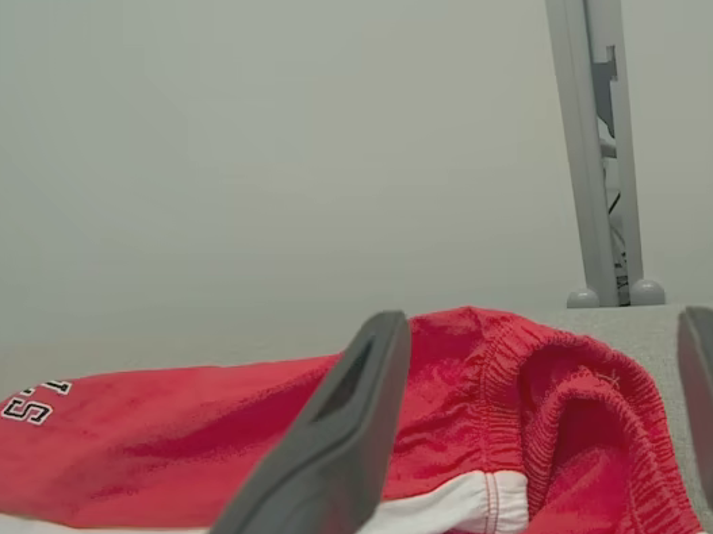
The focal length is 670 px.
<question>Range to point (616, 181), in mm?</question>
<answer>666</answer>
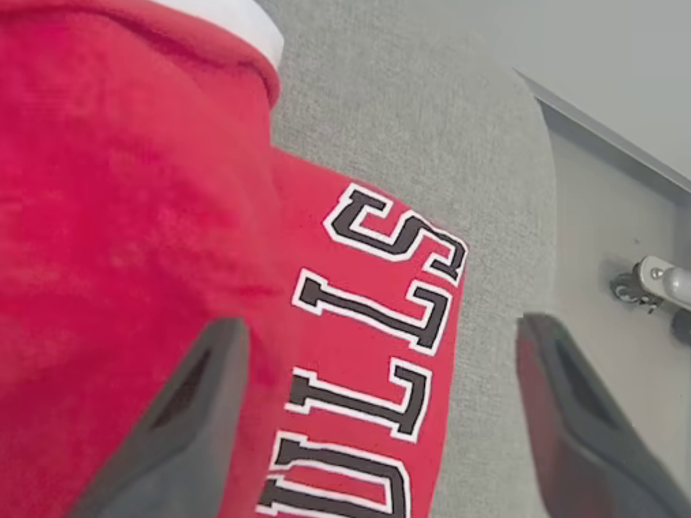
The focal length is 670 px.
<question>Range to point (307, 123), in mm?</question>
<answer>251</answer>
